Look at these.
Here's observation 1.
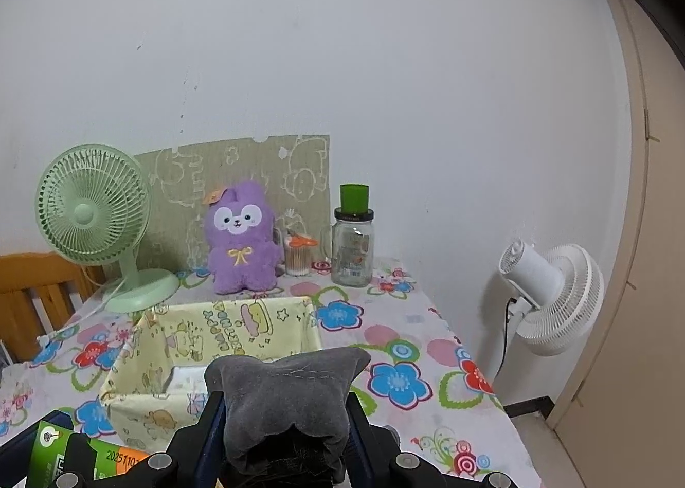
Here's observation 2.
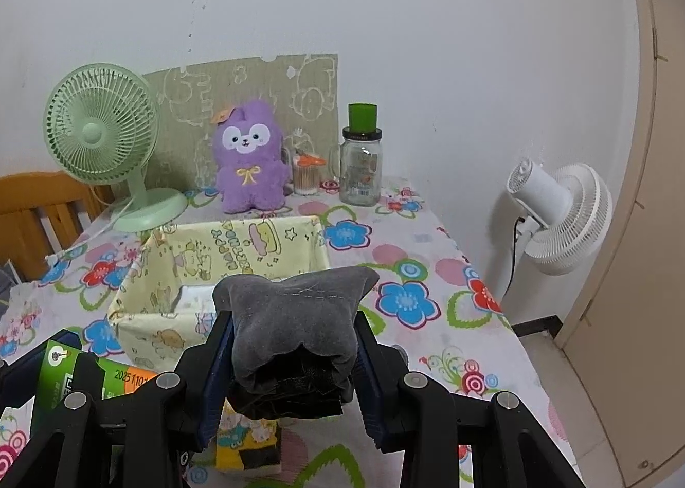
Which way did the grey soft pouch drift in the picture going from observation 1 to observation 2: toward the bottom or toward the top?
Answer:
Toward the top.
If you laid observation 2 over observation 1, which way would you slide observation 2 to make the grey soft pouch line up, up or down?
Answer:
Down.
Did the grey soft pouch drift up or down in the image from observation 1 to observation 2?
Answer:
Up.
